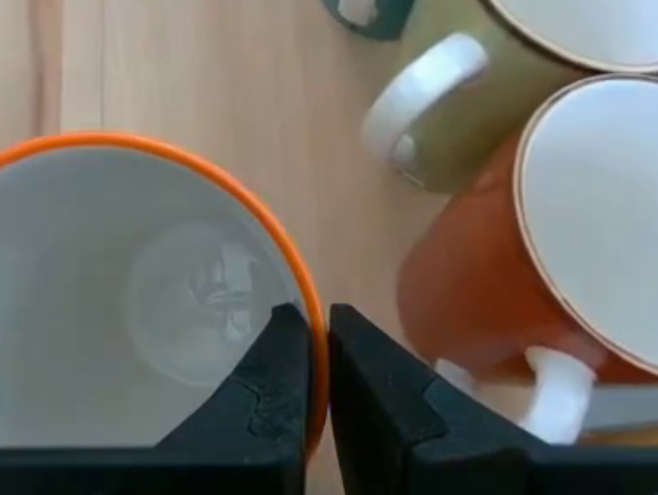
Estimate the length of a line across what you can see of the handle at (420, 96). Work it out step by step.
Real size ~ 5.1 cm
Edge pixels: (375, 156), (467, 35)
Size in the image = sqrt((467 - 375)**2 + (156 - 35)**2) = 152 px
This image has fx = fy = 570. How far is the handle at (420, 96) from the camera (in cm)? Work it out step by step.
Distance from the camera = focal length * real size / size in the image = 570 * 5.1 / 152 = 19.1 cm
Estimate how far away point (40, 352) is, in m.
0.134
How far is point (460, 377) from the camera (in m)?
0.226
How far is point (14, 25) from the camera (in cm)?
46.2
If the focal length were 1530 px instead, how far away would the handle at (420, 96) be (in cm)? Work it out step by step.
Distance from the camera = focal length * real size / size in the image = 1530 * 5.1 / 152 = 51.3 cm
